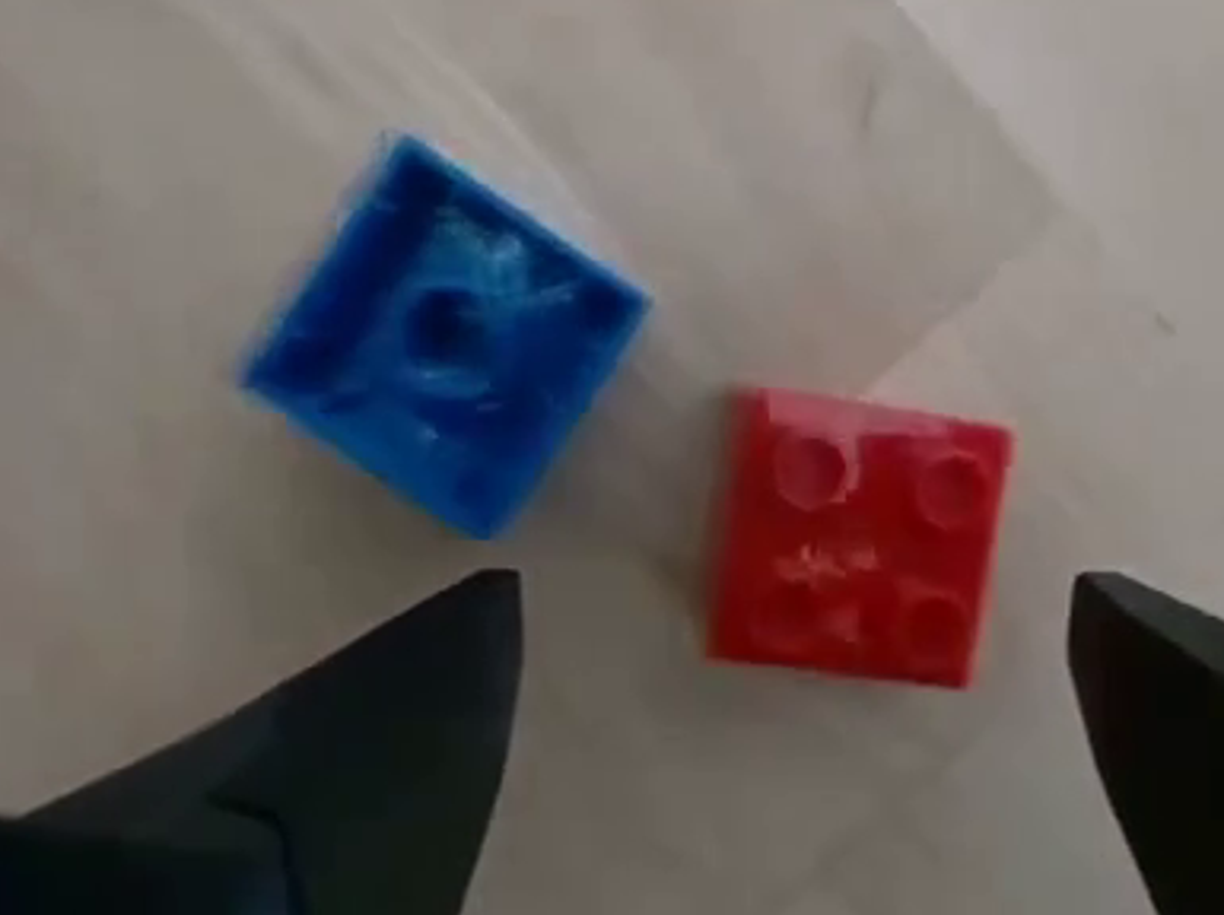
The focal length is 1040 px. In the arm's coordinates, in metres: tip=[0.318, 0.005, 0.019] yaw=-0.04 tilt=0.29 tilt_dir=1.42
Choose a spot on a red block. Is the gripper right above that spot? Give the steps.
Red block: pixel (859, 541)
Spot straight below the gripper: (790, 588)
Offset right in the picture ≈ 0.008 m
Offset up in the picture ≈ 0.005 m
Picture right, in the arm's axes = (cos(yaw), sin(yaw)) = (cos(-0.04), sin(-0.04)) = (0.999, -0.040)
Picture up, in the arm's axes = (-sin(yaw), cos(yaw)) = (0.040, 0.999)
Move = offset right · picture right + offset up · picture up = 0.008 · (0.999, -0.040) + 0.005 · (0.040, 0.999) = (0.008, 0.005) m
Goal = tip + move = (0.318, 0.005) + (0.008, 0.005) = (0.326, 0.010) m
Length of the move = √(0.008² + 0.005²) = 0.009 m
Lined up (within 0.02 m)? 0.009 < 0.02, so yes
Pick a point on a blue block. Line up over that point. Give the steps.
Blue block: pixel (443, 335)
Spot straight below the gripper: (790, 588)
Offset right in the picture ≈ -0.038 m
Offset up in the picture ≈ 0.028 m
Picture right, in the arm's axes = (cos(yaw), sin(yaw)) = (cos(-0.04), sin(-0.04)) = (0.999, -0.040)
Picture up, in the arm's axes = (-sin(yaw), cos(yaw)) = (0.040, 0.999)
Move = offset right · picture right + offset up · picture up = -0.038 · (0.999, -0.040) + 0.028 · (0.040, 0.999) = (-0.037, 0.029) m
Goal = tip + move = (0.318, 0.005) + (-0.037, 0.029) = (0.281, 0.034) m
Length of the move = √((-0.037)² + 0.029²) = 0.047 m
Lined up to begin with (within 0.02 m)? 0.047 ≥ 0.02, so no
